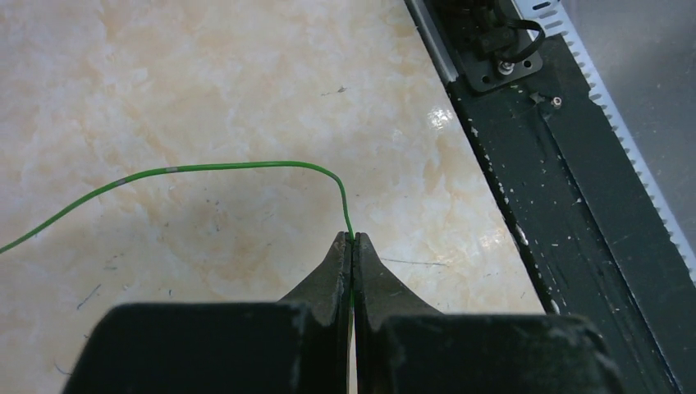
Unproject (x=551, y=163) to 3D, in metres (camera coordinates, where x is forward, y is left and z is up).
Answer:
(0.302, -0.169, 0.029)

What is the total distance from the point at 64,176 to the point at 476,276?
34.7 centimetres

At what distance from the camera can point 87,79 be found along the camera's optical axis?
0.301 meters

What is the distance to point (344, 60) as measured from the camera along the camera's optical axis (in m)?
0.313

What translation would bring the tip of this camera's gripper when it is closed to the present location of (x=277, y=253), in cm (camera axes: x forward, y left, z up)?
(13.5, 6.2, -2.6)

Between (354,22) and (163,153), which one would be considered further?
(354,22)

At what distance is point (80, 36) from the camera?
1.008 ft

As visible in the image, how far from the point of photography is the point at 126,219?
28.4 centimetres

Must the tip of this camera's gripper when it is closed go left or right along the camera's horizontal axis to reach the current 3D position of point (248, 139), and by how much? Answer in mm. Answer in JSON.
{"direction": "left", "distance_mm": 89}

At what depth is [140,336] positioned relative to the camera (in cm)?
3.2

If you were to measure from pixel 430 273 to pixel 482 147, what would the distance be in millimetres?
116

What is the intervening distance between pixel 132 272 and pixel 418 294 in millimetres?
228

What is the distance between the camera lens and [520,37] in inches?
12.11

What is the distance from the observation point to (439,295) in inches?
11.19

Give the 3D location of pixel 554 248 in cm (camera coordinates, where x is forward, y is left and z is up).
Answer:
(29.1, -16.6, -4.2)

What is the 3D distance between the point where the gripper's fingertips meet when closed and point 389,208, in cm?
14.8

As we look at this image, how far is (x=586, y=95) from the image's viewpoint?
30.9 cm

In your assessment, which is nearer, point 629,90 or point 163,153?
point 163,153

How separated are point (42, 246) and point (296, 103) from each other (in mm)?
233

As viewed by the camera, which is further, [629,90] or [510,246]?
[629,90]

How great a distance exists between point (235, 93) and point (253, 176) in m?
0.075

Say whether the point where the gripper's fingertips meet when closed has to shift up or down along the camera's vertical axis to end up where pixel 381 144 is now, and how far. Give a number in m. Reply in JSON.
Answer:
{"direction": "up", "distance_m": 0.064}

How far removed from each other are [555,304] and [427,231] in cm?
11.9

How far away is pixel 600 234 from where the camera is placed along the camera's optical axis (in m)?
0.293

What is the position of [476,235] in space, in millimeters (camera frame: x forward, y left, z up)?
(293, -102, -31)
